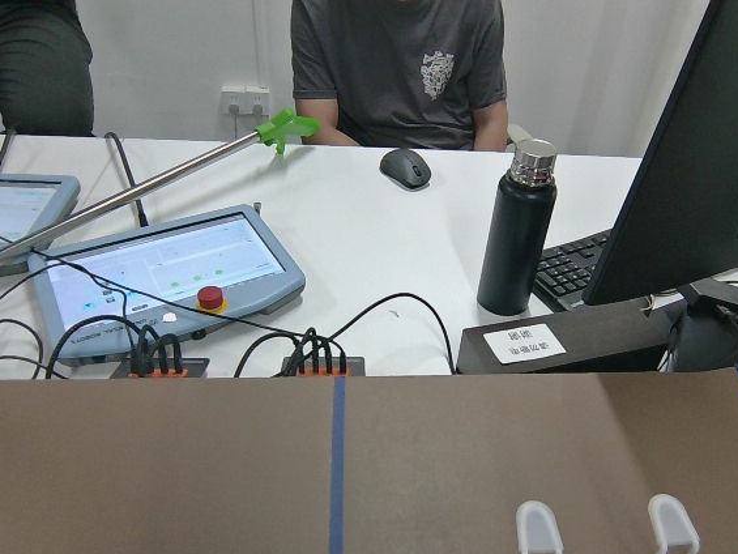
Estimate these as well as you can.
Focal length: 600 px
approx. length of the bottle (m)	0.210
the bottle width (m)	0.065
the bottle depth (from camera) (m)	0.673
